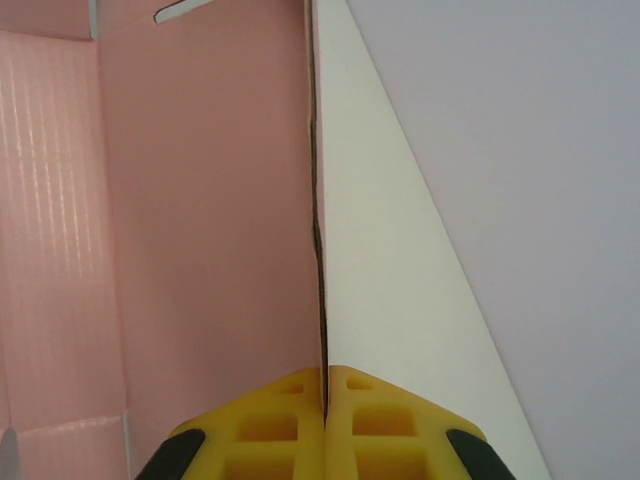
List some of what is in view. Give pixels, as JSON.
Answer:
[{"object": "paper box", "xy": [210, 200]}]

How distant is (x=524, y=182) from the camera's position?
1.480 feet

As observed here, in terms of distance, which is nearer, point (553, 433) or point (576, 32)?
point (576, 32)

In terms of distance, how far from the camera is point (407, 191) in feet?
1.627

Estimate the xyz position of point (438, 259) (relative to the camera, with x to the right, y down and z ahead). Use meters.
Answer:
(0.149, 0.026, 0.499)

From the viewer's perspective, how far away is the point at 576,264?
439mm

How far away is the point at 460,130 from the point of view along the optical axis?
0.482 metres

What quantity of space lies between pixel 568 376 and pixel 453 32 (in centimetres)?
43.9

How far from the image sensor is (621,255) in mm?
411

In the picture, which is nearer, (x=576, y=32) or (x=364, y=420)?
(x=364, y=420)

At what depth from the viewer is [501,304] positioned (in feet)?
1.670

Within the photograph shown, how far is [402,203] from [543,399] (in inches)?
12.50

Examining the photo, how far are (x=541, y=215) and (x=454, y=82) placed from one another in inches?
7.43

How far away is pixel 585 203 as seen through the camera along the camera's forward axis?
0.418 m

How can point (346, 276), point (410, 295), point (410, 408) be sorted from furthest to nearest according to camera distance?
point (410, 295) > point (346, 276) > point (410, 408)

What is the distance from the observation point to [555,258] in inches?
17.79

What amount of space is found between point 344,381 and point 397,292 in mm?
341

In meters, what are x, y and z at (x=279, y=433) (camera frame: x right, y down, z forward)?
(-0.008, 0.036, 0.072)
